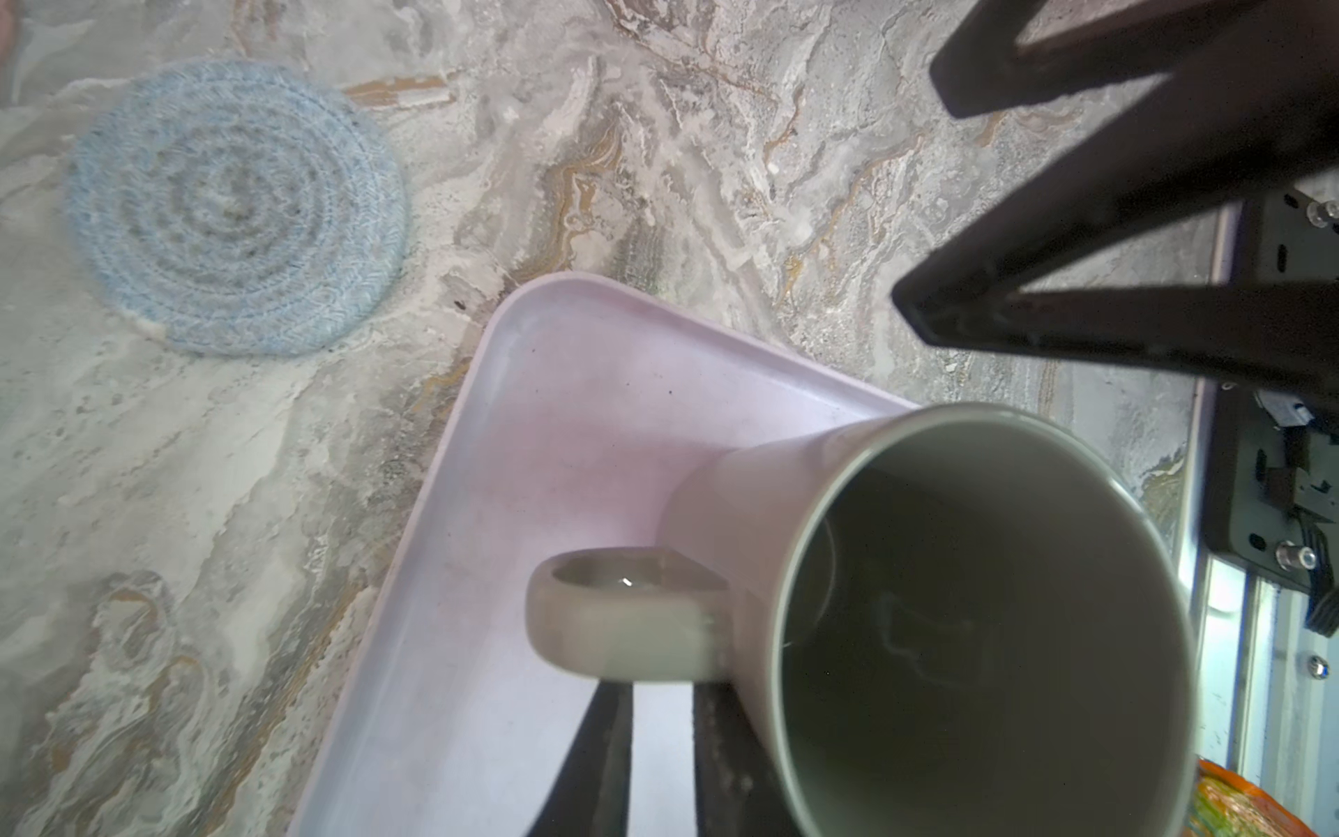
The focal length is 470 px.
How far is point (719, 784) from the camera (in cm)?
6.3
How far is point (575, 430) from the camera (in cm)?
18.0
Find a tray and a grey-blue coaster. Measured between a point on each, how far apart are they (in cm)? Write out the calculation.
Tray: at (611, 390), depth ≈ 18.4 cm
Grey-blue coaster: at (239, 207), depth ≈ 16.7 cm
Difference in the image plane ≈ 14.4 cm
Depth difference = 18.4 − 16.7 = 1.7 cm
Total distance = √(difference in the image plane² + depth difference²) = √(14.4² + 1.7²) = 14.5 cm
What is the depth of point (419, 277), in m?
0.181
